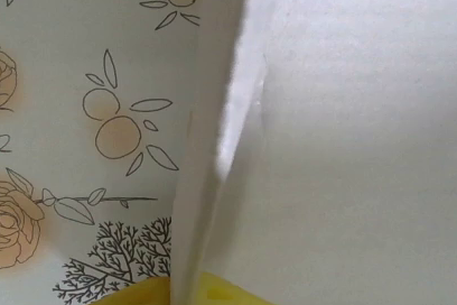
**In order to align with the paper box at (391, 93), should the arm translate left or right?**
Right.

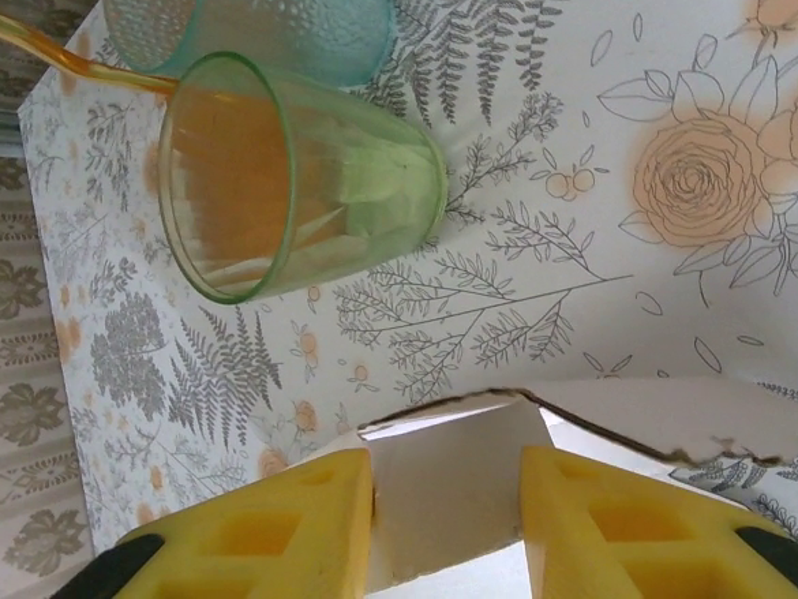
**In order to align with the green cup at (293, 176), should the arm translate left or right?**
Left.

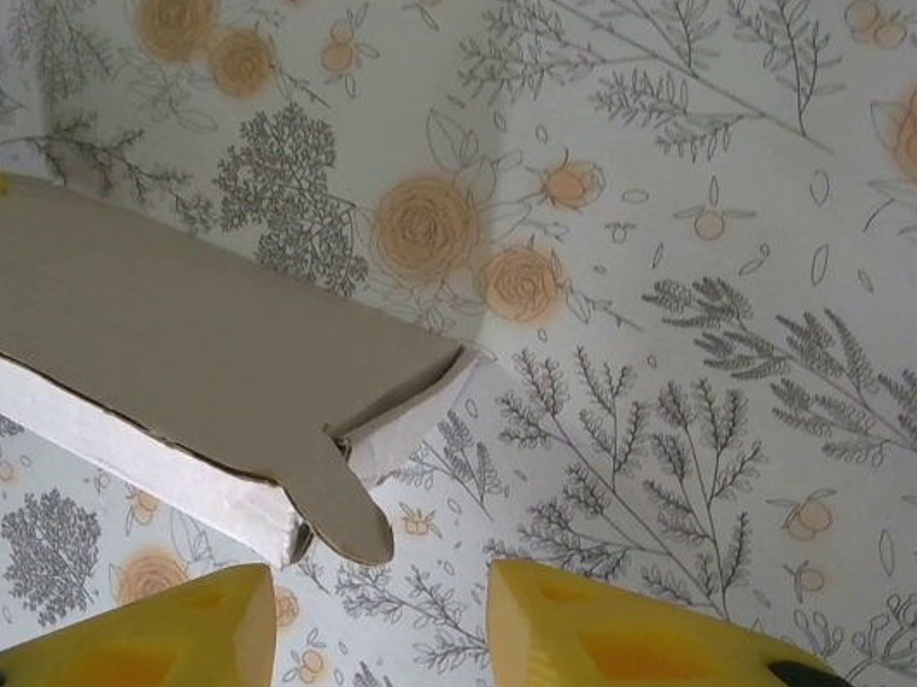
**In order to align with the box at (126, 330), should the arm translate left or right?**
Left.

